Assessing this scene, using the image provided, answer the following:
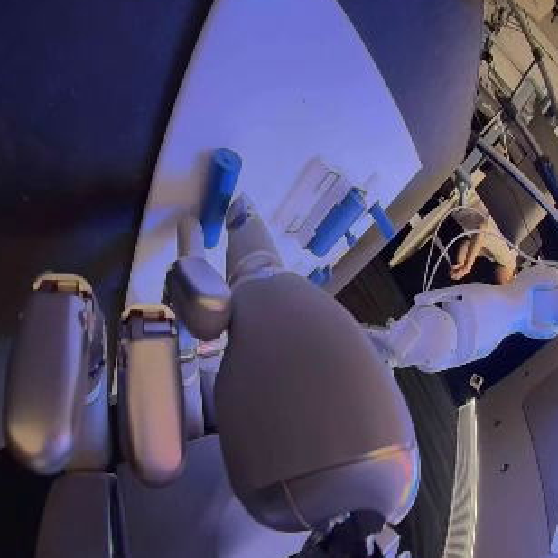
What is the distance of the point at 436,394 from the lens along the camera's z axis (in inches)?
85.59

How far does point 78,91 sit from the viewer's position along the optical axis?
54 millimetres

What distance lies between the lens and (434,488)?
4.753 ft

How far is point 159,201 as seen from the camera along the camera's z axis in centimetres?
10.9

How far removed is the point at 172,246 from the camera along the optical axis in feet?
0.457

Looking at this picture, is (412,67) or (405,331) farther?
(405,331)

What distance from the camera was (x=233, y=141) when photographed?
0.113 m

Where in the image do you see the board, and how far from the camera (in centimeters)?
[284, 93], 10.9 centimeters

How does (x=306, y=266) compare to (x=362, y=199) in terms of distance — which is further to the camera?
(x=306, y=266)

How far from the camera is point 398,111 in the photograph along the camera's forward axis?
0.611ft

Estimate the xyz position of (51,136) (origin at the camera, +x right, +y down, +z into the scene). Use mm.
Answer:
(-78, -42, 56)

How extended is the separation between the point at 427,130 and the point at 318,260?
207mm

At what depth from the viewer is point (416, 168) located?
0.337m

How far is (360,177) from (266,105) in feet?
0.508

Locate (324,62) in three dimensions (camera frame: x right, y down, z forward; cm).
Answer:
(2.6, -8.9, 10.7)

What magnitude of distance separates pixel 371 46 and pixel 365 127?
0.203ft

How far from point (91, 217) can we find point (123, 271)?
0.146 feet
